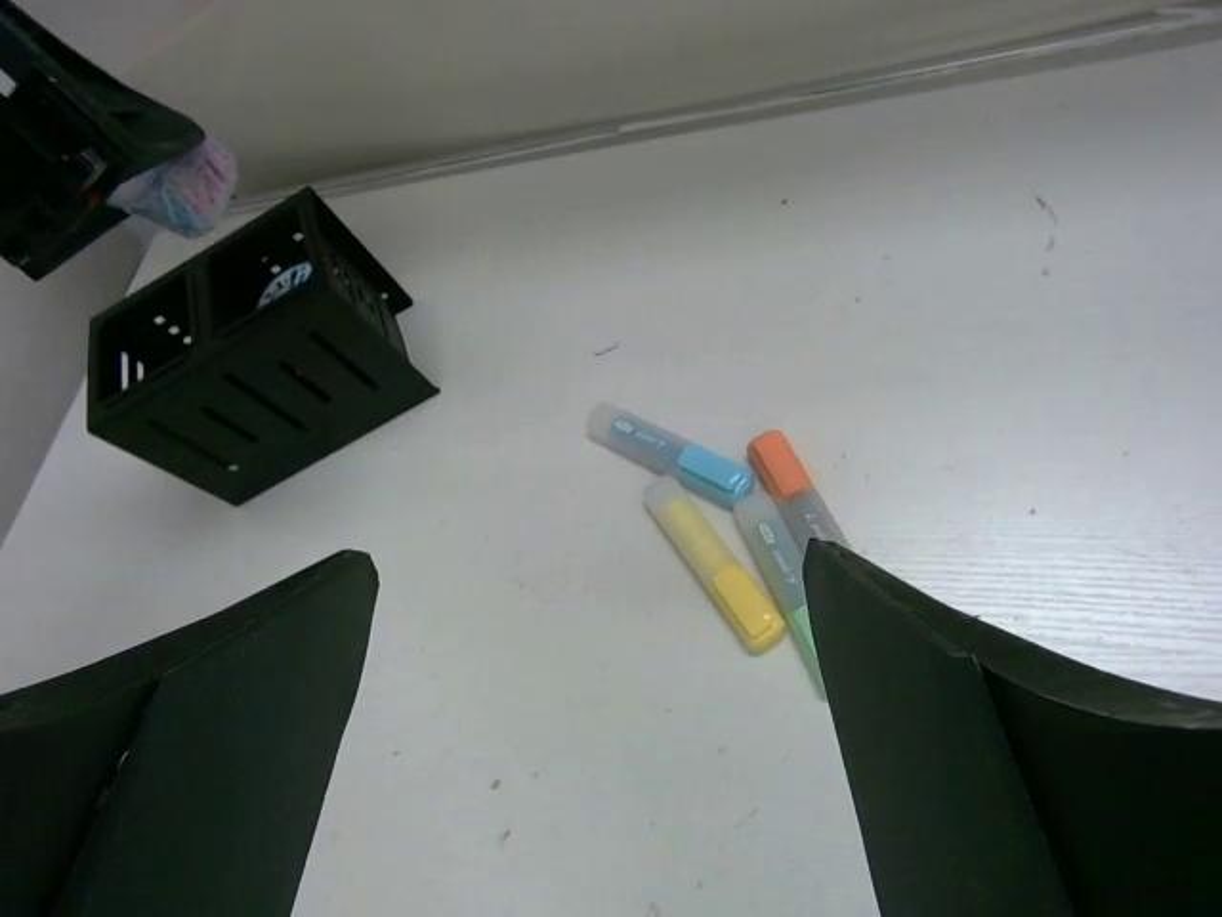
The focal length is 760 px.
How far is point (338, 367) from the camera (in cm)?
50.5
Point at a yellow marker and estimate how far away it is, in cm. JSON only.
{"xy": [749, 610], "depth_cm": 40.1}
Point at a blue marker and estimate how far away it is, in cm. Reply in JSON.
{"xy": [718, 478], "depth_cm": 44.0}
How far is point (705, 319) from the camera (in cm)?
51.1
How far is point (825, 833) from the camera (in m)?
0.359
